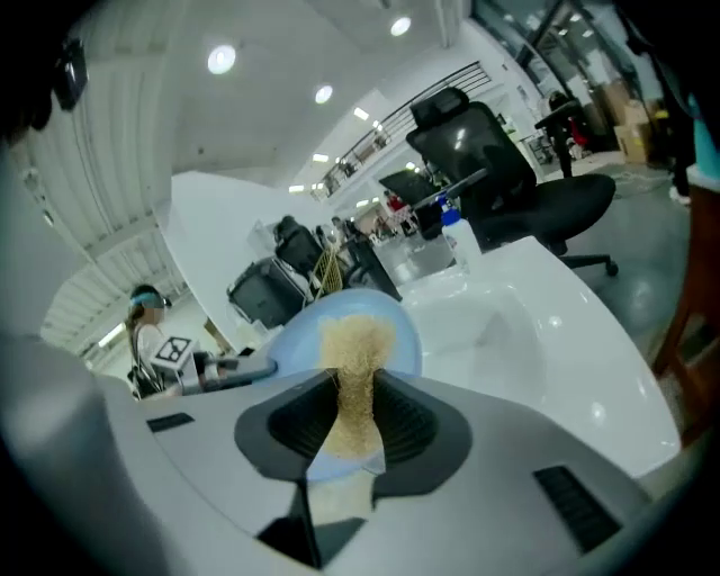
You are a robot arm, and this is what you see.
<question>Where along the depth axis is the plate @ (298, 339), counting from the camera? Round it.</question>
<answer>0.3 m</answer>
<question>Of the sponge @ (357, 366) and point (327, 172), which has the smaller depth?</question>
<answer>the sponge @ (357, 366)</answer>
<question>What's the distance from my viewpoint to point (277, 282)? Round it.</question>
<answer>1.5 m</answer>
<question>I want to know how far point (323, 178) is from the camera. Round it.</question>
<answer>6.2 m</answer>
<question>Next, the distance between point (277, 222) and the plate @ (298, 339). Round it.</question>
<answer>3.7 m</answer>
